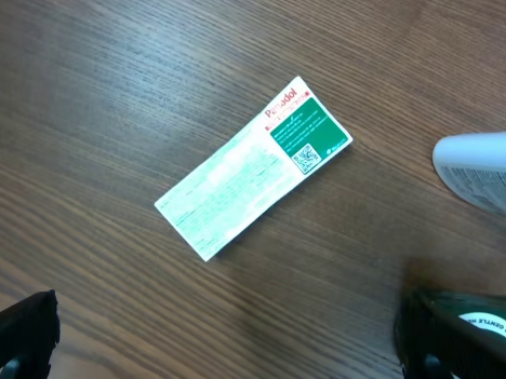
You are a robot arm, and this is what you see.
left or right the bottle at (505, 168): right
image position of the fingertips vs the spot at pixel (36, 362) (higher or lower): higher
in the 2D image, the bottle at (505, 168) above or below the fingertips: above
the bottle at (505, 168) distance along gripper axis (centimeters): 7.9
